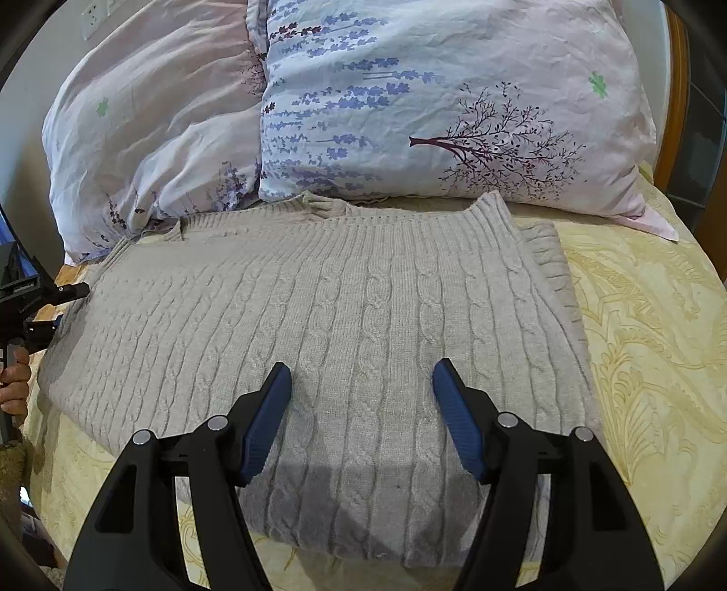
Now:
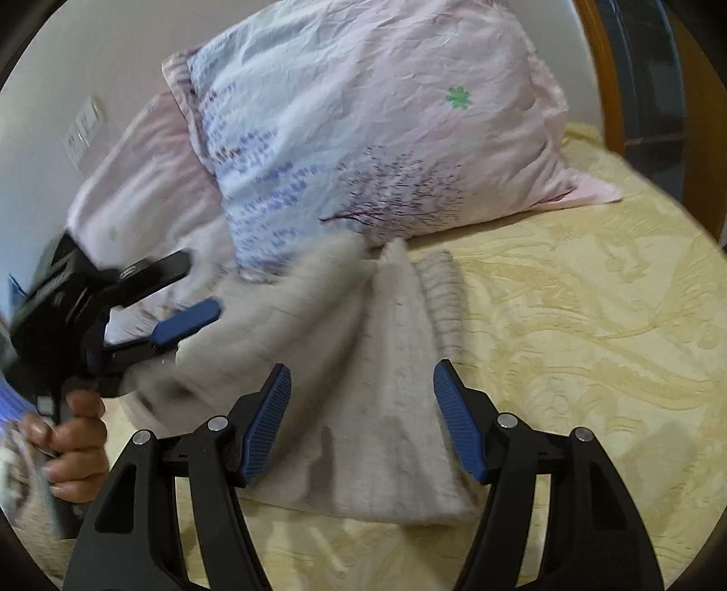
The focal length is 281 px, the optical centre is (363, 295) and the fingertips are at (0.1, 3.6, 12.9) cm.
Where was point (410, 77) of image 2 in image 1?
[562, 41]
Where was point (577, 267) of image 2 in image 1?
[655, 290]
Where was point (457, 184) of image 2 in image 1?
[576, 164]
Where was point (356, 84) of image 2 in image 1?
[506, 16]
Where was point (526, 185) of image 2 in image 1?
[620, 194]
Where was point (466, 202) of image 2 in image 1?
[574, 186]
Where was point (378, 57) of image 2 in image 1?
[533, 7]
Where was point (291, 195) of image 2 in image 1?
[383, 96]
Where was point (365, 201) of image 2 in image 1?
[478, 137]
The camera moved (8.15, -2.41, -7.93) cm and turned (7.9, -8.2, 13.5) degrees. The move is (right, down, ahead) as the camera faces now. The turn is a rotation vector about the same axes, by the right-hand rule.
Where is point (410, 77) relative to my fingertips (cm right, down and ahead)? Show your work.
Same point in image 1: (562, 41)
Lens distortion: too large to triangulate
Depth ≈ 19.3 cm
Right of the camera ≈ 4.2 cm
Down from the camera ≈ -19.6 cm
From the fingertips = (right, down, depth) - fingertips = (4.2, -19.6, 19.3) - (0.1, 3.6, 12.9) = (4.1, -23.2, 6.4) cm
Between the fingers? no
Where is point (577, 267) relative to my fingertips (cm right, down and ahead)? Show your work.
Same point in image 1: (655, 290)
Lens distortion: too large to triangulate
Depth ≈ 18.3 cm
Right of the camera ≈ 17.9 cm
Down from the camera ≈ -2.3 cm
From the fingertips = (right, down, depth) - fingertips = (17.9, -2.3, 18.3) - (0.1, 3.6, 12.9) = (17.8, -5.9, 5.4) cm
Between the fingers? no
